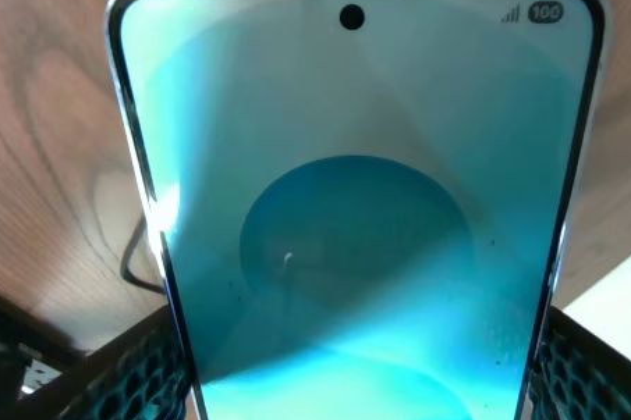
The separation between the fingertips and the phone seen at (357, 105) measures 0.051 m.
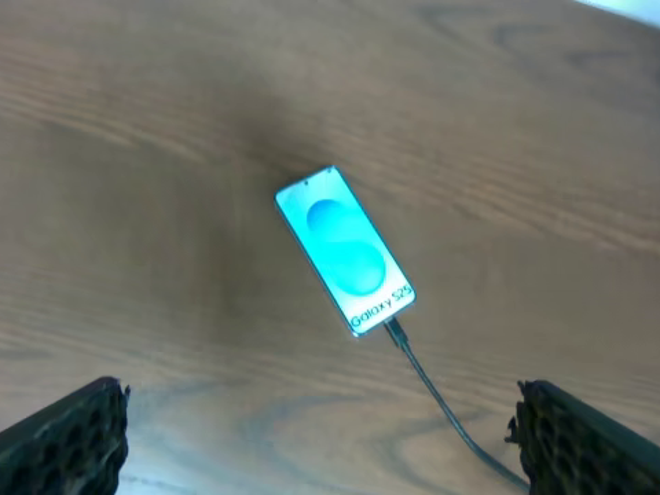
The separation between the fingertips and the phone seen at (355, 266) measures 0.299 m.
